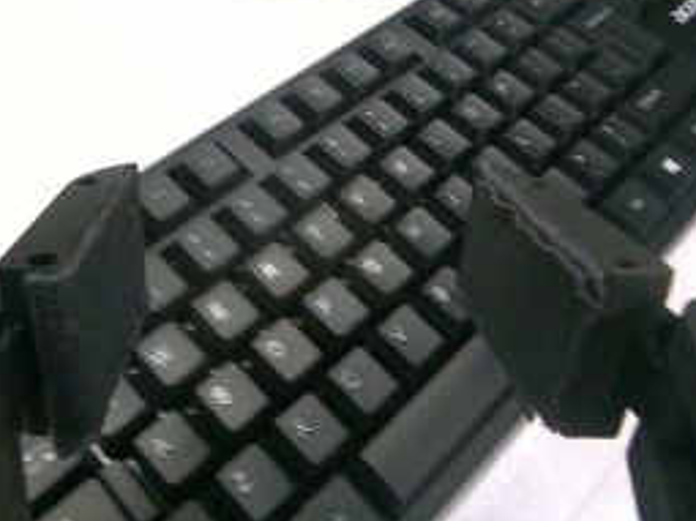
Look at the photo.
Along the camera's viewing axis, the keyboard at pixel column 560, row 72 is 22.8 cm out.
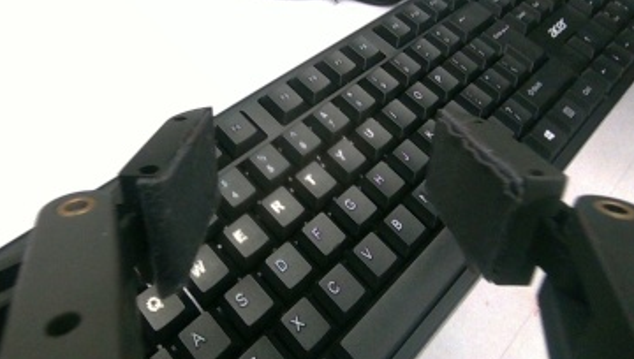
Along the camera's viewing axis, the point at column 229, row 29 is 22.6 cm out.
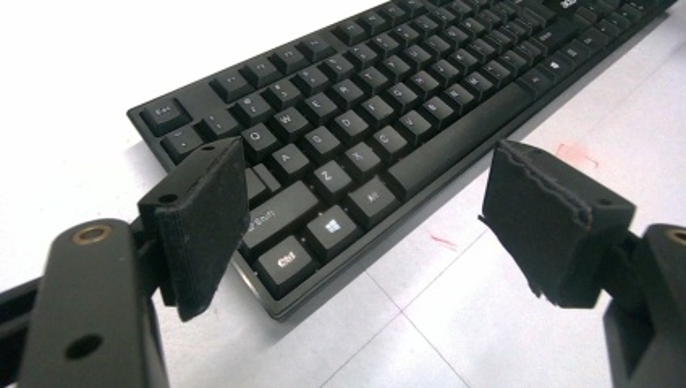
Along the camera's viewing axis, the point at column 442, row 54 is 21.8 cm out.
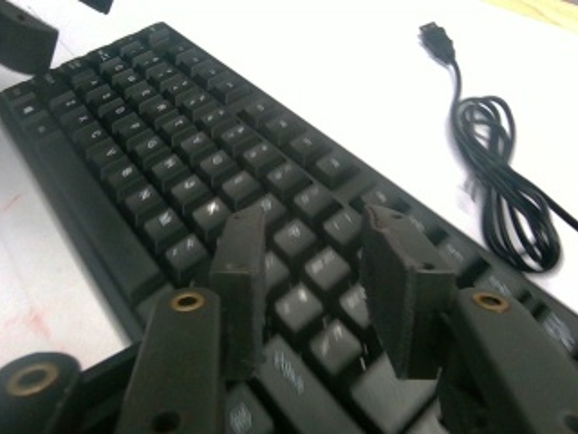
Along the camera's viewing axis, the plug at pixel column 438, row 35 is 28.3 cm out.
